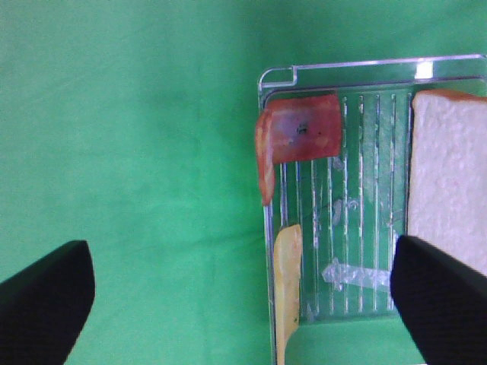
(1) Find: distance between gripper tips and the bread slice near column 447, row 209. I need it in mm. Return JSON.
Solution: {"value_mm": 159}
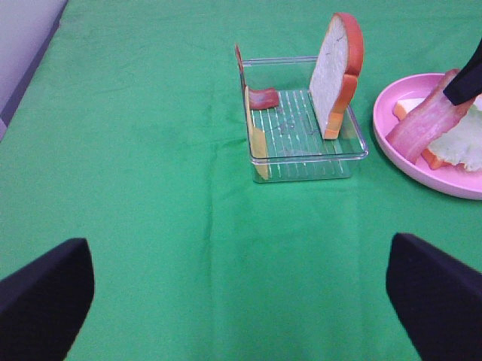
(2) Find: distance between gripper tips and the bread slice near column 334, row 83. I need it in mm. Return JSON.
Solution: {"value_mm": 365}
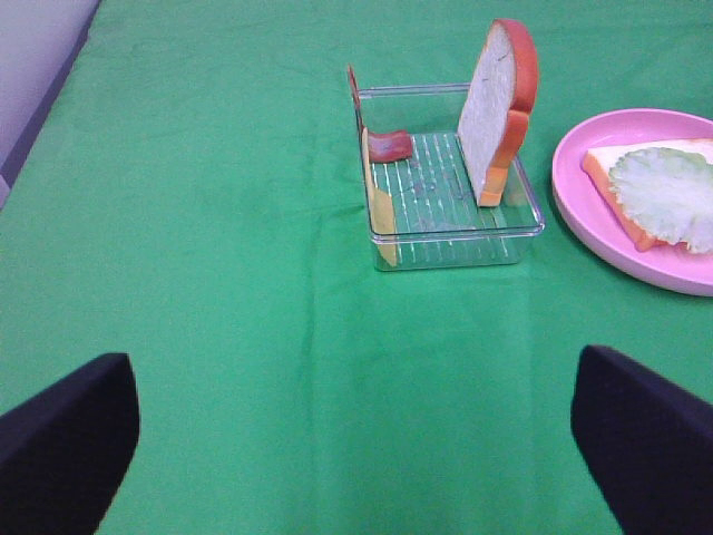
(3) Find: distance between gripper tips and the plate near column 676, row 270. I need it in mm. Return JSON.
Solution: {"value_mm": 404}
